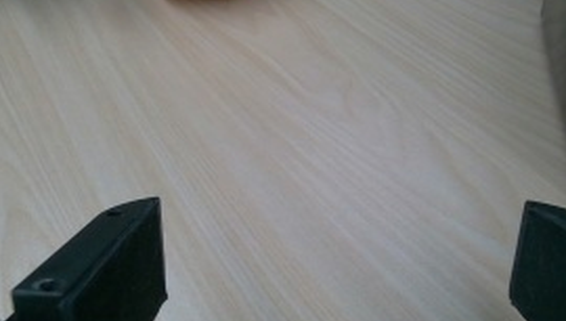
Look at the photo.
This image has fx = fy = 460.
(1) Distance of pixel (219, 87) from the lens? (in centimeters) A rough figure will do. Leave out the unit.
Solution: 27
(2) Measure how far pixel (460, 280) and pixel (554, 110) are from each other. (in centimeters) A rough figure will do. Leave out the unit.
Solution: 12
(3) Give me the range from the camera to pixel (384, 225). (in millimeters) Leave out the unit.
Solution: 191
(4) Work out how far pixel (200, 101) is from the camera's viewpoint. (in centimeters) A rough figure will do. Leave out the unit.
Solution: 26
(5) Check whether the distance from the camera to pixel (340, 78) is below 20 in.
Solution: Yes
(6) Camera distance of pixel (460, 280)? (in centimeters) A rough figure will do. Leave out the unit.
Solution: 17
